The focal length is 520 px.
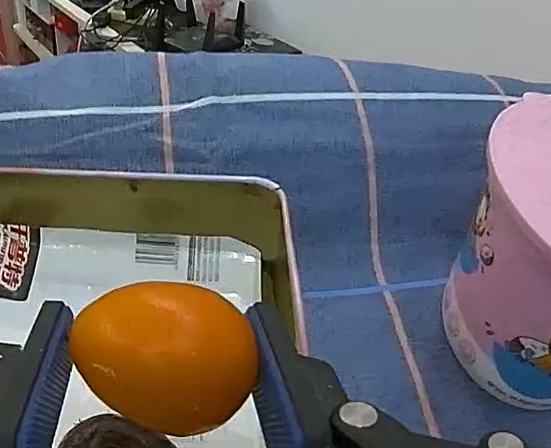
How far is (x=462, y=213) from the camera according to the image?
0.239m

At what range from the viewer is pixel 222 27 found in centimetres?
118.3

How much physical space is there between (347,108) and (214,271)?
0.312ft

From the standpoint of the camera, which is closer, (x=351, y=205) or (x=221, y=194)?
(x=221, y=194)

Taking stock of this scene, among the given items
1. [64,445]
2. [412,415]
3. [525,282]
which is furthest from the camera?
[412,415]

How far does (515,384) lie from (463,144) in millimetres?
116

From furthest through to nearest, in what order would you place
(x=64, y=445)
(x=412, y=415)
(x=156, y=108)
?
(x=156, y=108)
(x=412, y=415)
(x=64, y=445)

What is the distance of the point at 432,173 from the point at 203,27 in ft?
3.670

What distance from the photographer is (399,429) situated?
0.078 metres

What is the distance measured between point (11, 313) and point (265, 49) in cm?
116.0

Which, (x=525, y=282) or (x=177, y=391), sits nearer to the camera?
(x=177, y=391)

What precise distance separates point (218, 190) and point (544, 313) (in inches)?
4.95

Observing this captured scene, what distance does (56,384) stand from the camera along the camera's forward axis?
91mm

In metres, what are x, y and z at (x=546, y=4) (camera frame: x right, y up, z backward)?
(0.502, 0.361, -0.759)

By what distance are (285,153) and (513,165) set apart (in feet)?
0.332

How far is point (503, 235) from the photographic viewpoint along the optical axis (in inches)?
6.15

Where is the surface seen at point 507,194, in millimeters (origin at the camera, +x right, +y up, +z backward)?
(72, 7, -147)

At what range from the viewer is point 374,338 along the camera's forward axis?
202mm

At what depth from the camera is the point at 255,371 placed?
4.01 inches

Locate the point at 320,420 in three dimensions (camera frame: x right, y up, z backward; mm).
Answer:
(9, -32, -81)

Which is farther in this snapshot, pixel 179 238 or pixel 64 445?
pixel 179 238

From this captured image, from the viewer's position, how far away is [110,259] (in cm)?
20.4

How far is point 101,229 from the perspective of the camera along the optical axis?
0.669 ft
